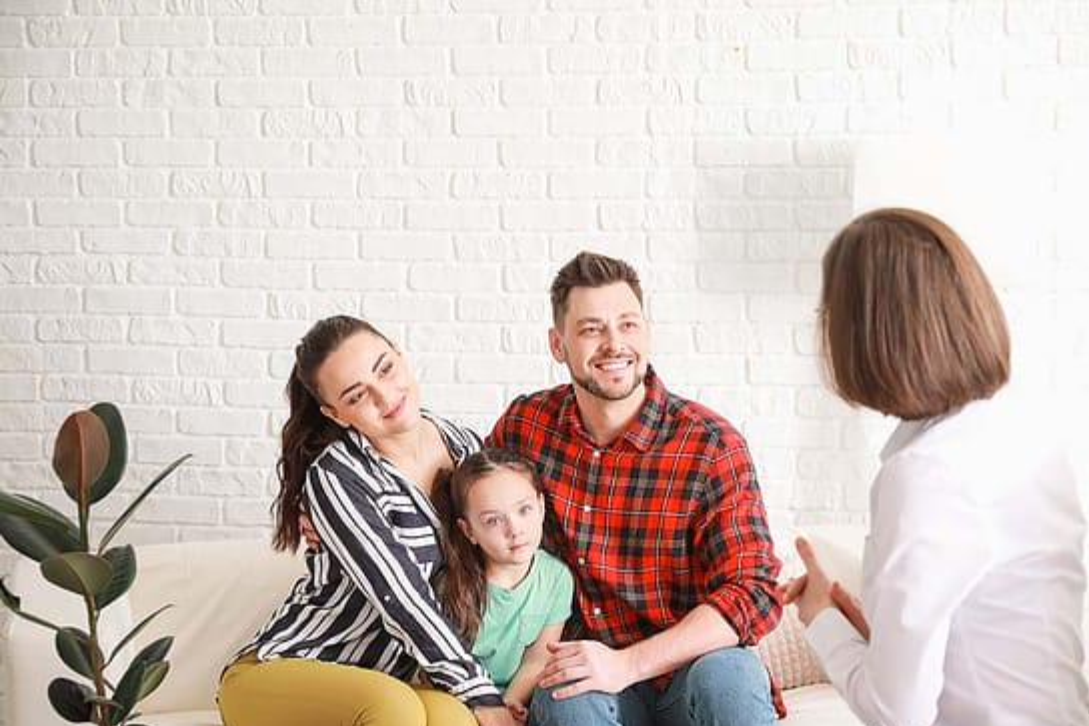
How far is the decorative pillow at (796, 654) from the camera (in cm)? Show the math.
Endpoints: (787, 607), (821, 684)
True size ≈ 19.0 cm
Apparent size = sqrt((821 - 787)^2 + (684 - 607)^2) = 84 px
Focal length ≈ 1480 px
Depth = focal length * true size / apparent size = 1480 * 19.0 / 84 = 334.8 cm
